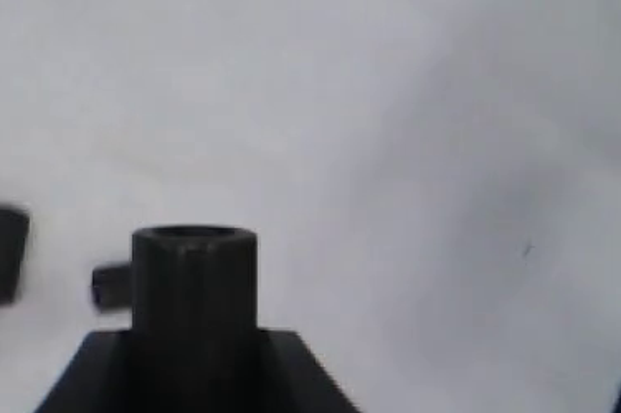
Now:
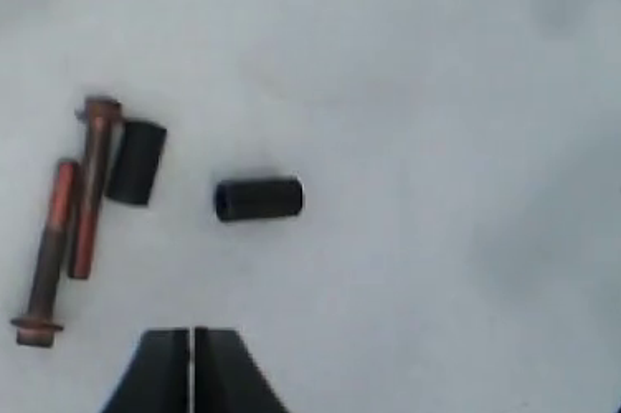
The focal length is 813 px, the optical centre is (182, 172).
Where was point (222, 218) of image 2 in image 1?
[99, 308]
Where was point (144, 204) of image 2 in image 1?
[10, 301]
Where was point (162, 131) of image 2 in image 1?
[25, 218]
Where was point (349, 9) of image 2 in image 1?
[208, 100]
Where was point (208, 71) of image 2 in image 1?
[71, 168]
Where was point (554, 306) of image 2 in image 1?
[485, 375]
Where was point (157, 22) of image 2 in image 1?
[13, 126]
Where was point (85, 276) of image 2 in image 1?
out of view
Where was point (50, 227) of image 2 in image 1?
out of view
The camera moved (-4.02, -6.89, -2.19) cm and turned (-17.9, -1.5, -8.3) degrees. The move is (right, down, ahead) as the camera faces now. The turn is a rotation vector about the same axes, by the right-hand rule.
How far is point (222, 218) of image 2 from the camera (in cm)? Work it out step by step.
In image 1: (99, 308)
Lens distortion: small
Without the rotation = (99, 308) rotated by (17.9, 1.5, 8.3) degrees = (120, 41)
Shift in y = 41 - 218 = -177 px
Pixels from centre = 41 - 172 = -131 px
Depth = (focal length × move down - pixels from centre × move ahead) / shift = (813 × (-6.89) - (-131) × (-2.19)) / (-177) = (-5601.57 - 286.89) / (-177) = -5888.46 / (-177) = 33.3 cm
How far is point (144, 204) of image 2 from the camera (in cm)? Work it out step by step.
In image 1: (10, 301)
Lens distortion: small
Without the rotation = (10, 301) rotated by (17.9, 1.5, 8.3) degrees = (33, 21)
Shift in y = 21 - 204 = -183 px
Pixels from centre = 21 - 172 = -151 px
Depth = (focal length × move down - pixels from centre × move ahead) / shift = (813 × (-6.89) - (-151) × (-2.19)) / (-183) = (-5601.57 - 330.69) / (-183) = -5932.26 / (-183) = 32.4 cm
